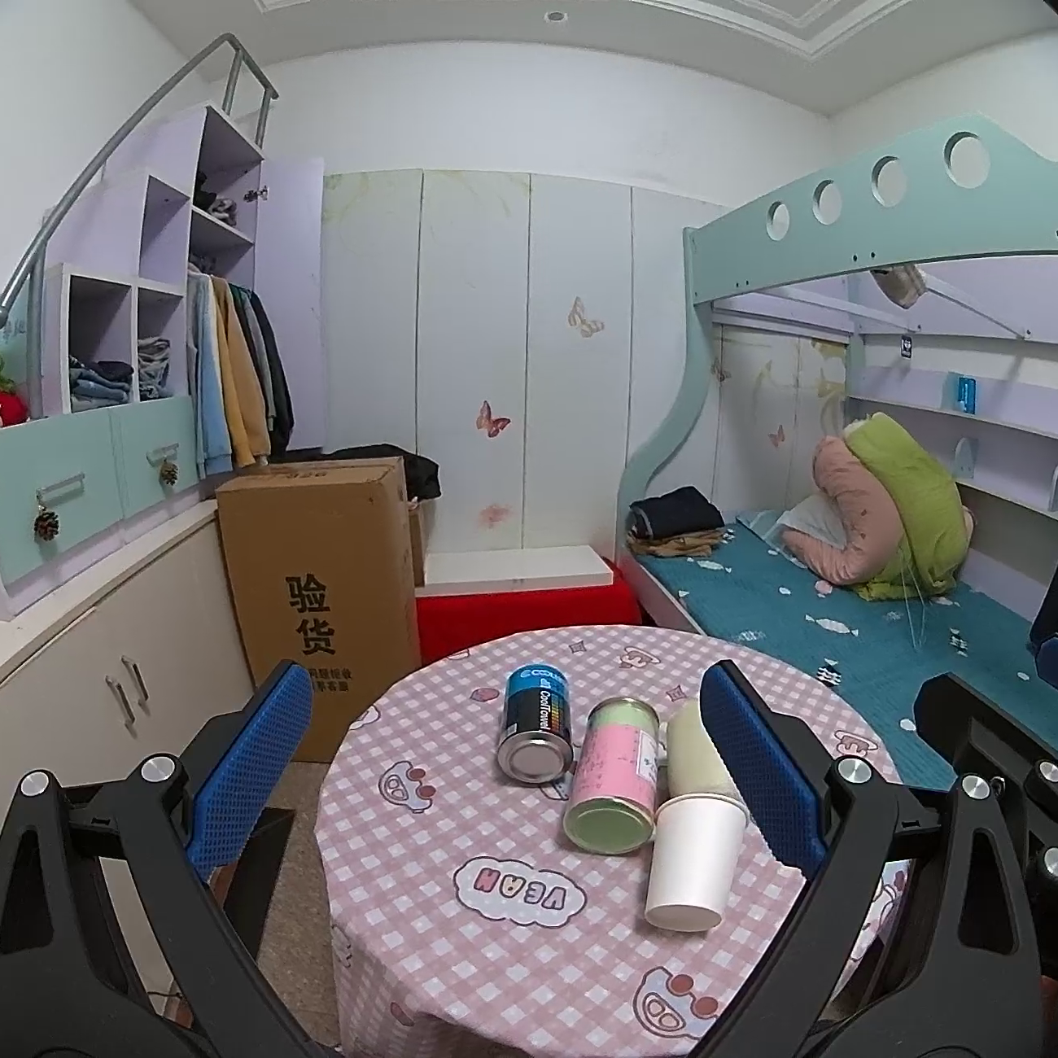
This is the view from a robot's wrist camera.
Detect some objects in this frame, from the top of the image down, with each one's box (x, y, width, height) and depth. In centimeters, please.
1. tan hanging jacket: [212, 278, 58, 190]; 122.7 cm
2. black jacket: [248, 291, 47, 167]; 150.7 cm
3. folded black clothing: [91, 361, 42, 22]; 78.7 cm
4. green pillow: [844, 413, 124, 187]; 115.1 cm
5. pink pillow: [783, 436, 120, 150]; 129.2 cm
6. folded black clothing: [318, 444, 123, 57]; 164.8 cm
7. brown cardboard box: [216, 459, 204, 304]; 112.0 cm
8. folded black clothing: [628, 486, 96, 54]; 171.9 cm
9. black and blue can: [496, 664, 77, 121]; 38.9 cm
10. pink and green can: [563, 697, 96, 158]; 31.0 cm
11. white paper cup: [645, 793, 104, 139]; 26.9 cm

